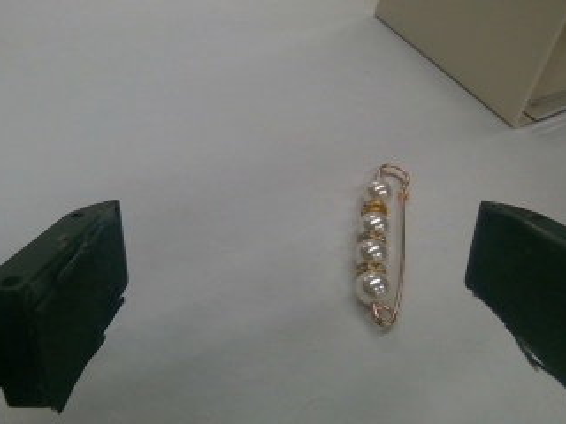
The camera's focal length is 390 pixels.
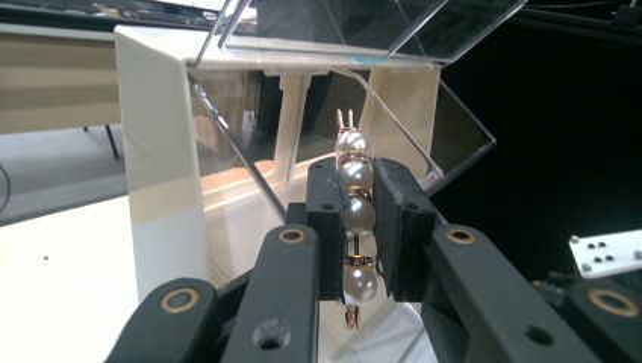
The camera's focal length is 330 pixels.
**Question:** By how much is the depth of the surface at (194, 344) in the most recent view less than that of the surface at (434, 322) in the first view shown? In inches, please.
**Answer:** 3.4 inches.

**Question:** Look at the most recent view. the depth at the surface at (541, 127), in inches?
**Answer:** 30.8 inches.

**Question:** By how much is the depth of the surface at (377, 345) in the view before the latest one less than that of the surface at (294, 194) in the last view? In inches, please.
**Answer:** 6.6 inches.

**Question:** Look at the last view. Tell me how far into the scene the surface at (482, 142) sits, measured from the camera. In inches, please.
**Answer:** 11.7 inches.

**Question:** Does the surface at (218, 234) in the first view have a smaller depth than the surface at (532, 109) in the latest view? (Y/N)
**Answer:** Y.

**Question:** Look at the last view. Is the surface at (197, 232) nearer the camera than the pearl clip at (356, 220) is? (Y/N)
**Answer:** N.

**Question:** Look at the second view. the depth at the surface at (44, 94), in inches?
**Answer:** 46.4 inches.

